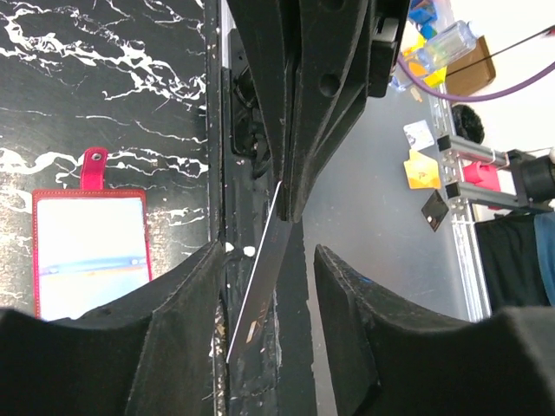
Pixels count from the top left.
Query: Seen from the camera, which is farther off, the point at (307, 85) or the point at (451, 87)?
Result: the point at (451, 87)
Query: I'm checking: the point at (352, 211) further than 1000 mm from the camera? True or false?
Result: false
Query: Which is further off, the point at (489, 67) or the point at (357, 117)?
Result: the point at (489, 67)
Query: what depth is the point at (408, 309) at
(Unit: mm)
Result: 77 mm
